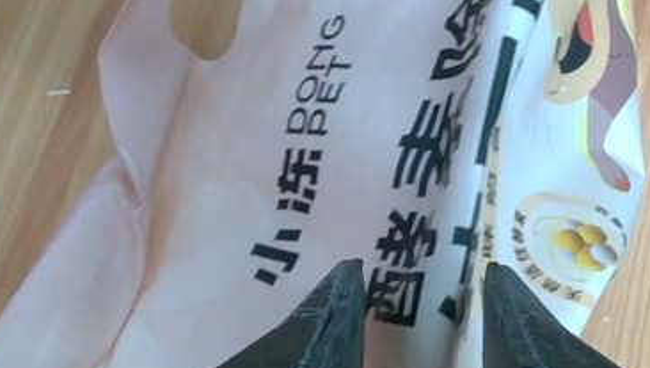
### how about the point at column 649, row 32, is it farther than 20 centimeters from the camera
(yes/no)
Yes.

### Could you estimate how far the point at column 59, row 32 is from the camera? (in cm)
31.8 centimeters.

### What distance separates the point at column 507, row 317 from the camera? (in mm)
111 millimeters.

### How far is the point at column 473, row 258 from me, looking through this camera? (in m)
0.141 meters.

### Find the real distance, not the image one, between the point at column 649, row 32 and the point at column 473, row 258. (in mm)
235 millimeters.

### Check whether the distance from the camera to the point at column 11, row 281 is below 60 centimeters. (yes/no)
Yes.

